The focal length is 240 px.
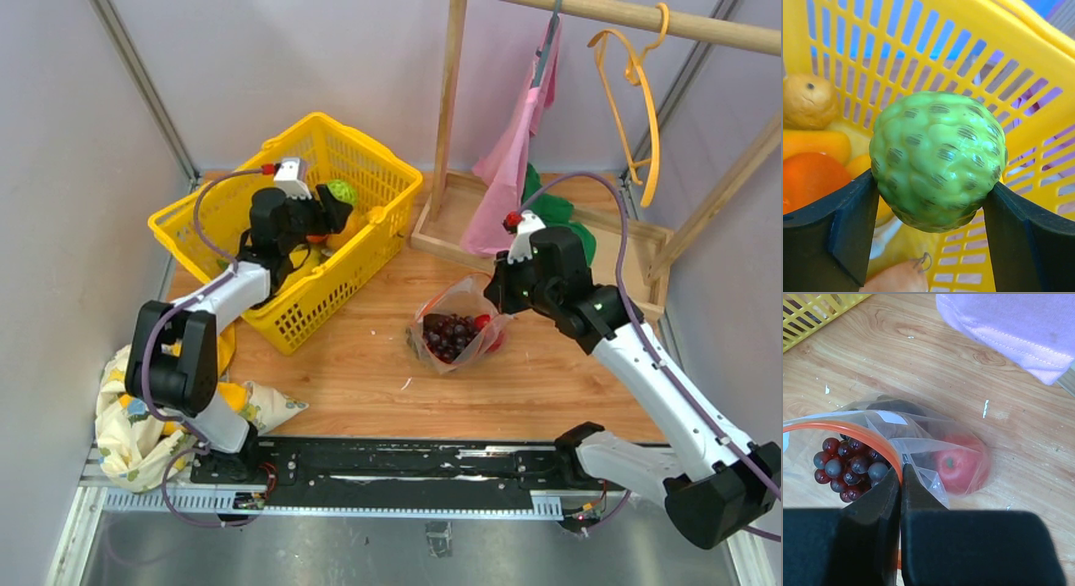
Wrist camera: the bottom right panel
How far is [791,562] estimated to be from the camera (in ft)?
0.092

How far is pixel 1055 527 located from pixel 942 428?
0.199 meters

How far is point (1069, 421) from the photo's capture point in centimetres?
32.2

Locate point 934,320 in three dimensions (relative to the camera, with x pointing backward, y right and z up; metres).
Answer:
(-0.352, 0.008, 0.178)

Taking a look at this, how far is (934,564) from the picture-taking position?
0.029 m

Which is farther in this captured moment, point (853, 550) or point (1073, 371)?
point (1073, 371)

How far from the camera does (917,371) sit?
1.165 feet

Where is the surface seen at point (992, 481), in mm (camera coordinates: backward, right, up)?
(-336, 88, -57)

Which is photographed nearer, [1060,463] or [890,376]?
[1060,463]

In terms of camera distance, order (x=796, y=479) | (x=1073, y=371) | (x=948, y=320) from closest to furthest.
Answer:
(x=948, y=320)
(x=1073, y=371)
(x=796, y=479)

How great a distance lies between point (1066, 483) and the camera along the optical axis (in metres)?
0.321

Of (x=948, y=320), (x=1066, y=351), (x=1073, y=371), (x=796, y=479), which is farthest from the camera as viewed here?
(x=796, y=479)

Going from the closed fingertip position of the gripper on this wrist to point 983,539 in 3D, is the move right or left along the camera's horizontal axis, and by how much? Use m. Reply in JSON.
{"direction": "right", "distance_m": 0.024}

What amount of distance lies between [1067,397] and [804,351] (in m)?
0.411

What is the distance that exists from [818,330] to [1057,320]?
38.8cm

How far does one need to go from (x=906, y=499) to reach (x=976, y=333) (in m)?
0.114

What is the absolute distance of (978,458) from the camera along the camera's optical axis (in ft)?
1.043

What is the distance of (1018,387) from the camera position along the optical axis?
332mm

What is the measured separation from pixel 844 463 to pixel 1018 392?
0.809 ft

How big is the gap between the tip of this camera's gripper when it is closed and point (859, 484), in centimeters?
12.1

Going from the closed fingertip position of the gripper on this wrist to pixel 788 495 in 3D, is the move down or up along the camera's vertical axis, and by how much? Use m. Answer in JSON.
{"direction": "down", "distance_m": 0.077}

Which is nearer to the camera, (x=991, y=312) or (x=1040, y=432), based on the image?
(x=991, y=312)

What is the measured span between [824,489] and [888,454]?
30.2cm

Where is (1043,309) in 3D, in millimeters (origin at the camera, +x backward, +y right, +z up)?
(-109, 52, 59)

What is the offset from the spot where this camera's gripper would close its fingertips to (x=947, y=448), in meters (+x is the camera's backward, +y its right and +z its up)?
(-0.152, 0.039, 0.008)

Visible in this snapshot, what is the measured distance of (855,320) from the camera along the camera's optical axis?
372mm

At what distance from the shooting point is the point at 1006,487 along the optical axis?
33.3 cm
